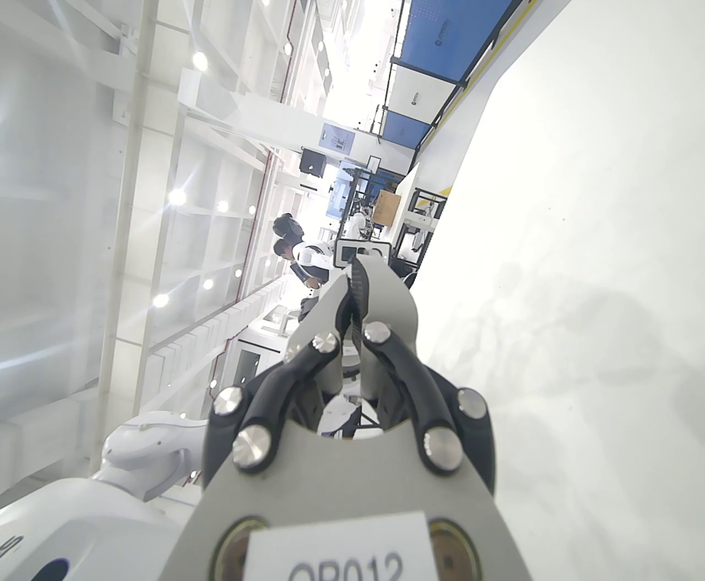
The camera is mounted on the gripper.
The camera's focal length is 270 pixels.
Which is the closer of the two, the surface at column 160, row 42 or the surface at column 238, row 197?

surface at column 160, row 42

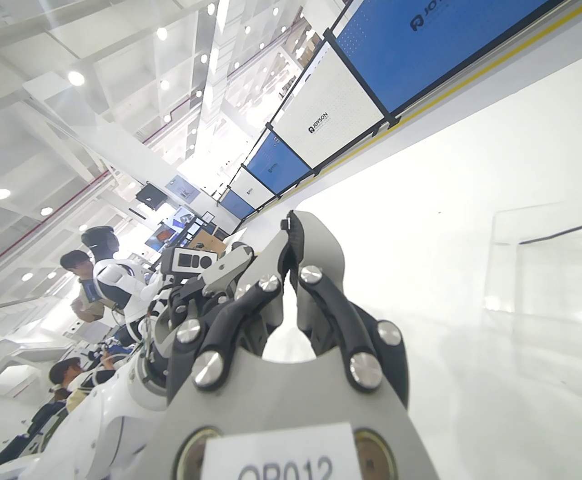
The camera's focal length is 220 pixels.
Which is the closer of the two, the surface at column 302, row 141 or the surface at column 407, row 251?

surface at column 407, row 251

